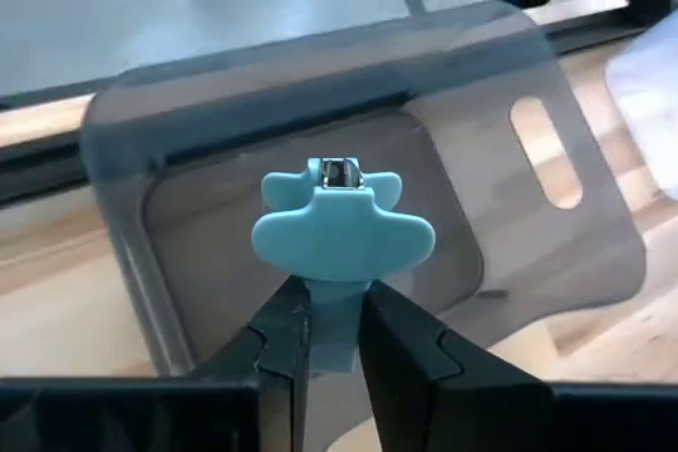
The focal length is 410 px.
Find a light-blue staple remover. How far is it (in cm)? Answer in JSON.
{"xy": [343, 231], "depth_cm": 8.6}
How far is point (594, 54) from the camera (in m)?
0.310
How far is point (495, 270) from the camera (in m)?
0.245
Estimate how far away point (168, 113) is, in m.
0.162
